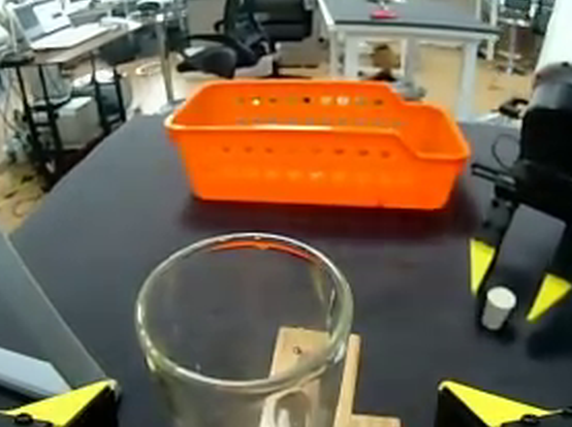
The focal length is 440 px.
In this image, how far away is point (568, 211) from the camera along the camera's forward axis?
11.10 inches

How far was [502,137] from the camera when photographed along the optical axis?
1.912ft

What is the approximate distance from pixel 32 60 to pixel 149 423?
1.824 m

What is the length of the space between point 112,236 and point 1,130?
11.460 feet

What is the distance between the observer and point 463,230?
39.8 centimetres

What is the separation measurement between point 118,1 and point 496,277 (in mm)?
5458

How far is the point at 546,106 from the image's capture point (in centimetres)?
25.0

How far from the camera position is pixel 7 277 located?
18.7 cm

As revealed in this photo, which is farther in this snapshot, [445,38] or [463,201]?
[445,38]

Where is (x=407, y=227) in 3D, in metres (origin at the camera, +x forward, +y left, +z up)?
(0.403, -0.115, -0.013)

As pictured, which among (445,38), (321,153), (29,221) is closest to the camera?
(321,153)

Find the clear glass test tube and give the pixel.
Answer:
(234, 335)

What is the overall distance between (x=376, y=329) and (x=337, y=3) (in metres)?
2.196

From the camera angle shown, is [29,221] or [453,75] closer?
[29,221]

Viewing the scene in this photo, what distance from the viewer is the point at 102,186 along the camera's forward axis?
49.4cm

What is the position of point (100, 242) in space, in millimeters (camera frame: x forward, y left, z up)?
(399, 180, -27)

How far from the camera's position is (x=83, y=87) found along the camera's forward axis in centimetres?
262.1

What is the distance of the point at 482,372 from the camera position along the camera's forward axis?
0.261m
